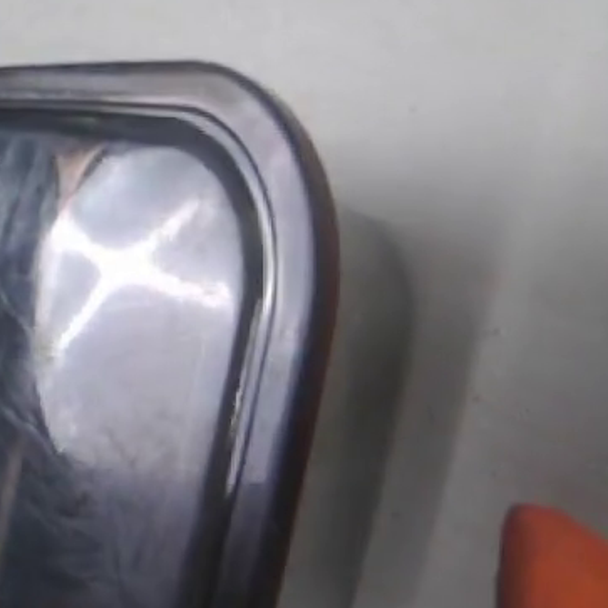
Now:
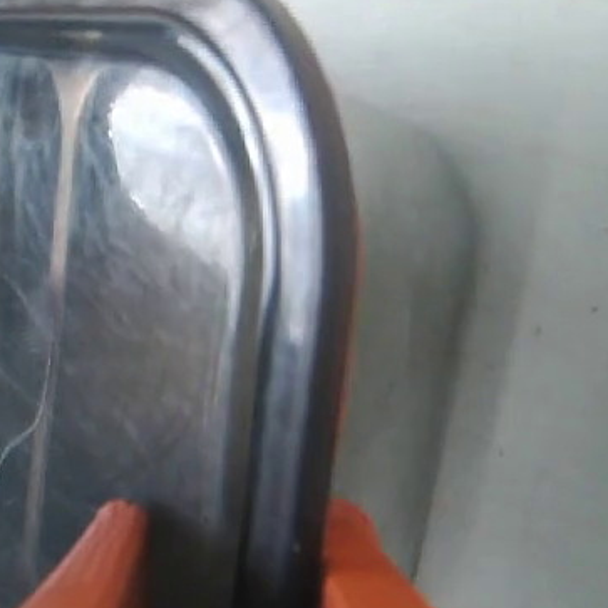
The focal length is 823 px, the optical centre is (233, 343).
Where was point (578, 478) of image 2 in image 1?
[481, 547]
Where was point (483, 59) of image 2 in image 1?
[422, 180]
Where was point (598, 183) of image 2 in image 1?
[508, 292]
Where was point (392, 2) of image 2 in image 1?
[352, 125]
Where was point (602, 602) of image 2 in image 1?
out of view
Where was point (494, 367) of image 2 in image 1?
[417, 444]
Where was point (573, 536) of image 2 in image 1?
[474, 599]
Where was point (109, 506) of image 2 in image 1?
moved
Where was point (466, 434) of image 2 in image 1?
[390, 502]
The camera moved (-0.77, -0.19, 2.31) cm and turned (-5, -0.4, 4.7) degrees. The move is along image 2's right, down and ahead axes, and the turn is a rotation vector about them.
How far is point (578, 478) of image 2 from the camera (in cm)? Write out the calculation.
Same point in image 1: (481, 547)
Lens distortion: small
Corrected for the turn = (481, 547) rotated by (5, 0.4, -4.7) degrees = (496, 452)
Disparity in x = 496 - 578 = -82 px
Pixels from centre = 496 - 233 = 263 px
Depth = (focal length * move right - pixels from centre * move ahead) / disparity = (823 * (-0.77) - 263 * 2.31) / (-82) = (-633.71 - 607.53) / (-82) = -1241.24 / (-82) = 15.1 cm
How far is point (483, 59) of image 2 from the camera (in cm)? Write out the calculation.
Same point in image 1: (422, 180)
Lens distortion: small
Corrected for the turn = (422, 180) rotated by (5, 0.4, -4.7) degrees = (415, 88)
Disparity in x = 415 - 483 = -68 px
Pixels from centre = 415 - 233 = 182 px
Depth = (focal length * move right - pixels from centre * move ahead) / disparity = (823 * (-0.77) - 182 * 2.31) / (-68) = (-633.71 - 420.42) / (-68) = -1054.13 / (-68) = 15.5 cm
